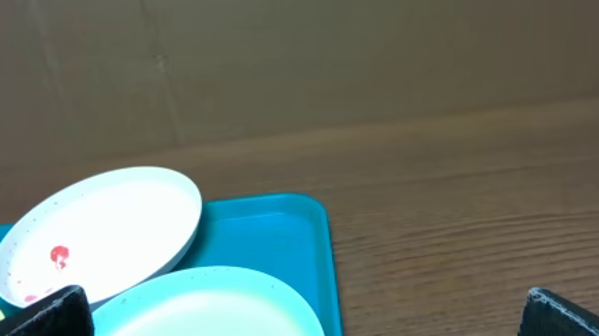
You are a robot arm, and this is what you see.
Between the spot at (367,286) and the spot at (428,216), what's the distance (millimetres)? 106mm
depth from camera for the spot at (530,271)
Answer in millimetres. 343mm
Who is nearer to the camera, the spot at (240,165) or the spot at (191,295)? The spot at (191,295)
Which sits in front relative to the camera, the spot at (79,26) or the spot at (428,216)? The spot at (428,216)
